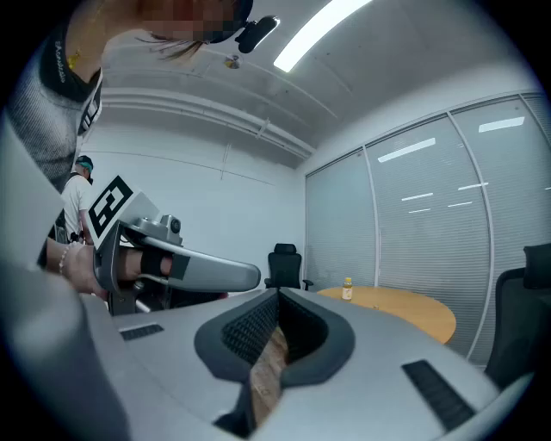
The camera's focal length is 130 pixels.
[INFO] farther item, point (373, 162) vs point (253, 111): Point (253, 111).
[INFO] point (232, 244)-point (266, 201) closer to camera: Point (232, 244).
[INFO] point (308, 154) range from camera: 2.2 m.
[INFO] point (228, 277) depth value: 0.1 m.
